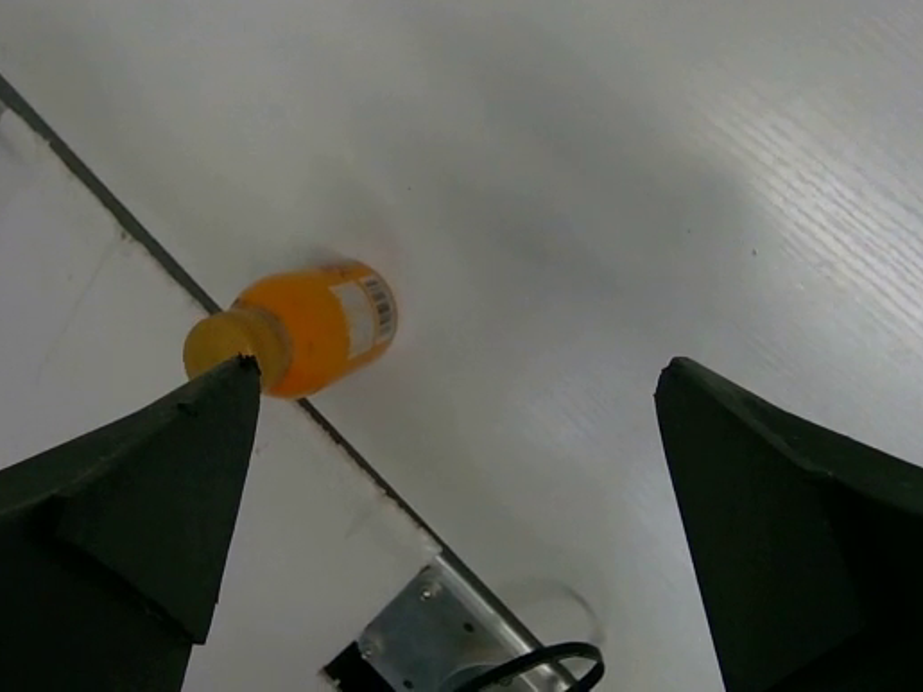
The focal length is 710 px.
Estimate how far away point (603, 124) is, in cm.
34.9
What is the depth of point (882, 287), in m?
0.32
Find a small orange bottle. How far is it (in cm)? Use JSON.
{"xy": [319, 323], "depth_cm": 33.2}
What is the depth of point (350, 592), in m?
0.43
